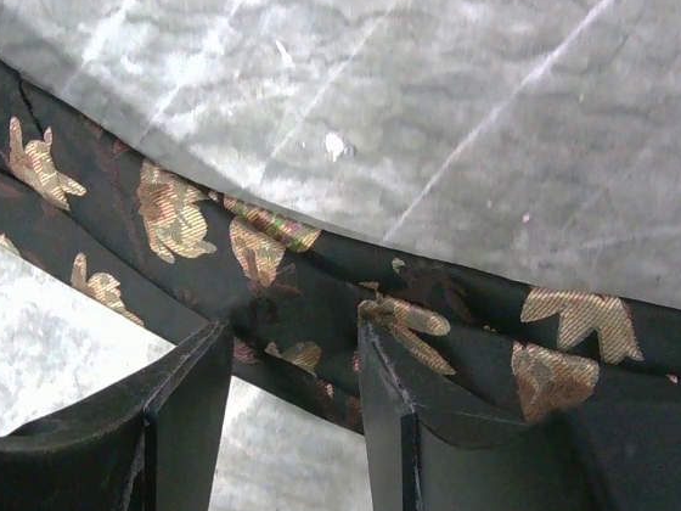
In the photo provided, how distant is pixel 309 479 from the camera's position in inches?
6.59

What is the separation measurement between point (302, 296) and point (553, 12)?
9.8 centimetres

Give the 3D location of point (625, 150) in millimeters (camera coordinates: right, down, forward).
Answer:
(72, -27, 136)

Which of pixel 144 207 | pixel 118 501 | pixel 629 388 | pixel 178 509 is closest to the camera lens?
pixel 118 501

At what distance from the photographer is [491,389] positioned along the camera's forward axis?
143 millimetres

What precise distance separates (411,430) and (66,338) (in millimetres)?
146

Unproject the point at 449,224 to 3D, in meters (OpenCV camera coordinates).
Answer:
(0.030, -0.009, 0.147)

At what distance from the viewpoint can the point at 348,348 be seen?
15.3 cm

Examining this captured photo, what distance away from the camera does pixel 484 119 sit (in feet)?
0.464

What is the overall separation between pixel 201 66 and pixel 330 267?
0.228ft

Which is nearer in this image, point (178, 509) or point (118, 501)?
point (118, 501)

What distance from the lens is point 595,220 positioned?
14.0cm

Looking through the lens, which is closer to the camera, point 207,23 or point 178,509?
point 178,509

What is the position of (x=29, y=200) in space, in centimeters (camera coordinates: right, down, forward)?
(-10.1, -1.8, 16.7)

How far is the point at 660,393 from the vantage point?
0.134 metres

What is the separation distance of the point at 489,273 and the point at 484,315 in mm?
12

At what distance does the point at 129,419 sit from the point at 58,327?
0.394 feet

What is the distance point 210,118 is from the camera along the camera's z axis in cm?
15.5

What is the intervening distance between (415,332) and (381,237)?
0.093 feet

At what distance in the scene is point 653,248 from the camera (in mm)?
139

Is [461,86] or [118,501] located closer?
[118,501]

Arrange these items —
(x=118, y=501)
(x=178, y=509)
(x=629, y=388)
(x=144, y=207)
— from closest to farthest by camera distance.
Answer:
1. (x=118, y=501)
2. (x=178, y=509)
3. (x=629, y=388)
4. (x=144, y=207)

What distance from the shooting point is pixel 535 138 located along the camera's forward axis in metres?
0.140
